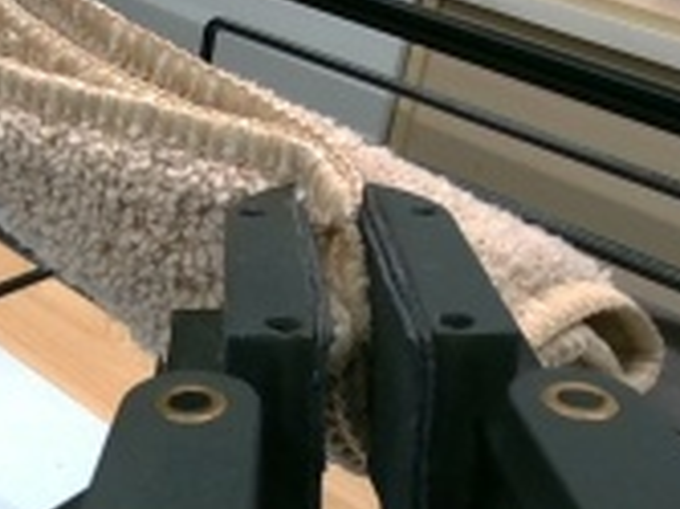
Q1. Can you tell how much farther the camera is from the spot at (327, 6) than from the spot at (462, 437)? No need to be exact.
A1. 1053 mm

Q2. Report the point-to-point distance between the cloth at pixel (83, 124) and the spot at (168, 234). No need to be exact.
A2. 19 mm

Q3. Distance of the cloth at pixel (83, 124) from the lens? No need to be exact.
A3. 108 mm

Q4. is the spot at (315, 2) closer than 3000 mm to the camera
True or false?
A4. true

